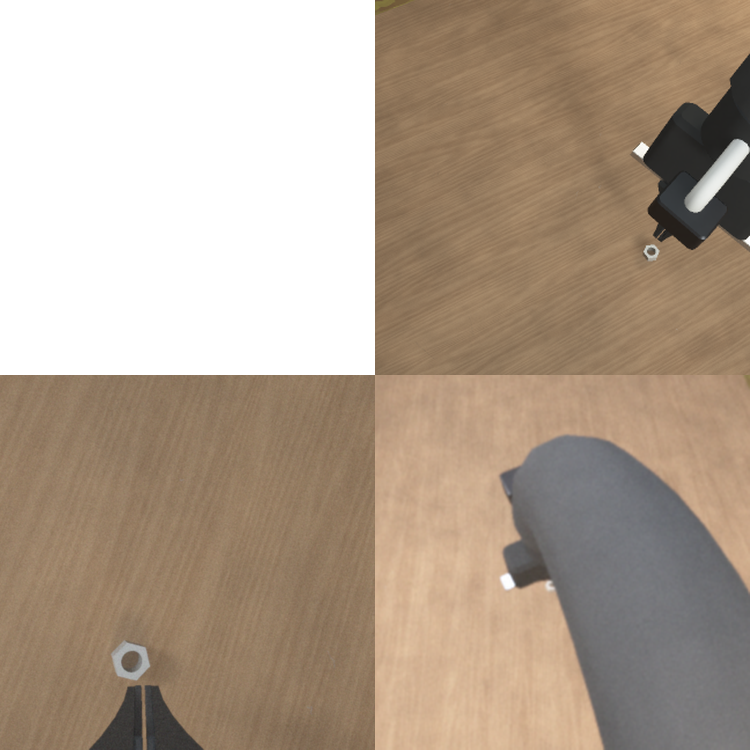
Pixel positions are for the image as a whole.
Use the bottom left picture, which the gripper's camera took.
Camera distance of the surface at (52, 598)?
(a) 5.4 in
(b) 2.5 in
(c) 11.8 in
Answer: a
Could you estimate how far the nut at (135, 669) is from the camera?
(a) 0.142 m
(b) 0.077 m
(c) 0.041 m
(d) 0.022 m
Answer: a
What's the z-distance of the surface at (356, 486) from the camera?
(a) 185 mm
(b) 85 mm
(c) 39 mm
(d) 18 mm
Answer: a
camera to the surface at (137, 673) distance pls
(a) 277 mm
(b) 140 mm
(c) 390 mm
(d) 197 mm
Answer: b
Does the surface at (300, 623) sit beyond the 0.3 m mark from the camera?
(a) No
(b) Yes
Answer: a
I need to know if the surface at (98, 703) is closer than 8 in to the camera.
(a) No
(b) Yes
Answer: b
